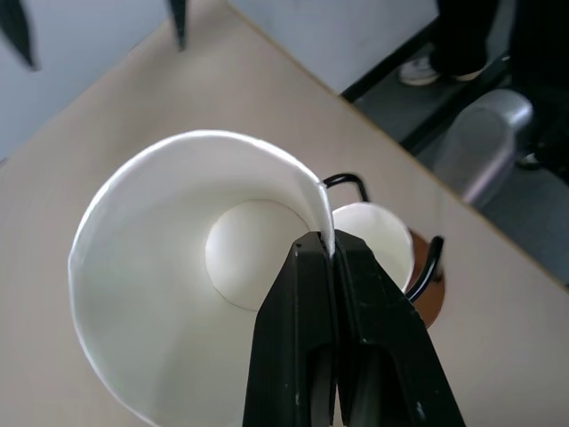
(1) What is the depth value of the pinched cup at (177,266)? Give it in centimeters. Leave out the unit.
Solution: 14
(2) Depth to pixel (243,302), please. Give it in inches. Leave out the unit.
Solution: 6
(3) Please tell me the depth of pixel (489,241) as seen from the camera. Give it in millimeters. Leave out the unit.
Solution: 288
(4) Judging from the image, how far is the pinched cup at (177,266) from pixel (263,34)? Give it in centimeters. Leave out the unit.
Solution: 41
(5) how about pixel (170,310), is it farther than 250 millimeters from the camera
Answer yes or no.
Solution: no
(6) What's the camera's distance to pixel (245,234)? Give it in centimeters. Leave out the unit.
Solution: 15
